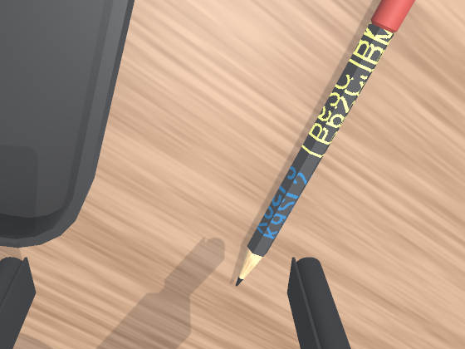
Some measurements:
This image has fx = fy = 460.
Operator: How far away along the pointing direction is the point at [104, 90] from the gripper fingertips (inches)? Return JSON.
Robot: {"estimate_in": 1.5}
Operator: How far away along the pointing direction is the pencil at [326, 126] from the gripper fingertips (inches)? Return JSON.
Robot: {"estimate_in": 1.8}
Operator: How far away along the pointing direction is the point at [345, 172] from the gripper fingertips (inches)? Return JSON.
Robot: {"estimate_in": 2.1}
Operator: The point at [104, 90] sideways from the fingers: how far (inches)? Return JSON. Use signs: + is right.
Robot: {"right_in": -0.7}
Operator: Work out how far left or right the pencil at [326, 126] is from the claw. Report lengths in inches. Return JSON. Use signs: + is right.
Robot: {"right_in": 2.2}
